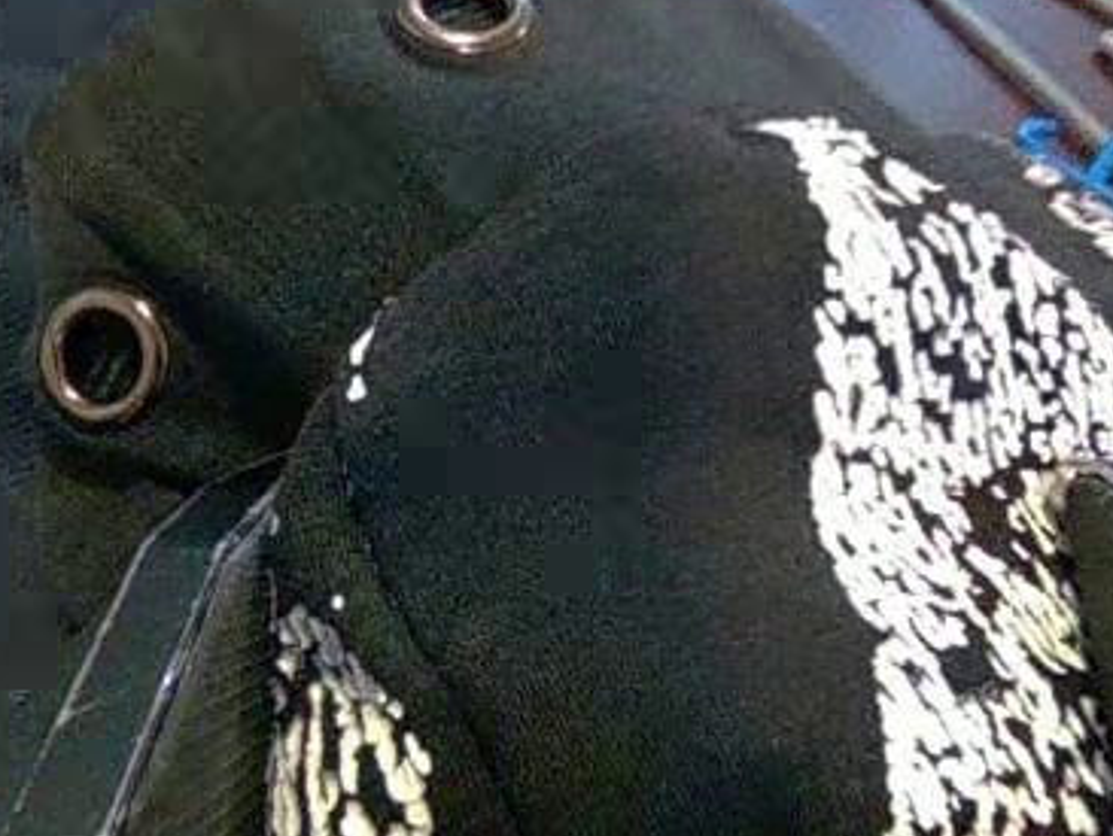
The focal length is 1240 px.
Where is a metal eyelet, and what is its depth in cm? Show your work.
Position in the image: (101, 342)
Opposite edges: (104, 287), (104, 424)
Size in the image = 424 - 287 = 137 px
Physical size ≈ 1.3 cm
Distance = focal length · physical size / size in the image = 1240 · 1.3 / 137 = 11.8 cm
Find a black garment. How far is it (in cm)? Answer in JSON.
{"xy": [664, 366], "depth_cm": 9.9}
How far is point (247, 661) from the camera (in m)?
0.084
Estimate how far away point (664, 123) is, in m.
0.105
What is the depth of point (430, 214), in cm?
10.5
